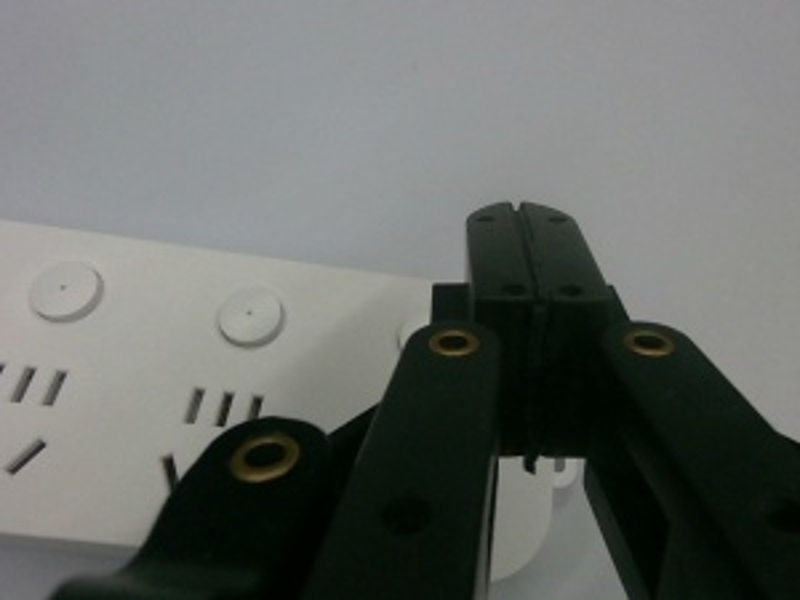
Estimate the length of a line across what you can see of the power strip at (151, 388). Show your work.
Physical size ≈ 6.7 cm
Opposite edges: (129, 548), (171, 247)
Size in the image = √((171 − 129)² + (548 − 247)²) = 304 px
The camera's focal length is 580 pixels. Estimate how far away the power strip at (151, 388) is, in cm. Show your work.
Distance from the camera = focal length × physical size / size in the image = 580 × 6.7 / 304 = 12.8 cm
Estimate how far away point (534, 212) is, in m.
0.112
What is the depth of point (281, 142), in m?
0.201
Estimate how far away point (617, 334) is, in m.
0.078
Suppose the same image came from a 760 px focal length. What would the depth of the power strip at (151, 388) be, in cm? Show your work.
Distance from the camera = focal length × physical size / size in the image = 760 × 6.7 / 304 = 16.8 cm
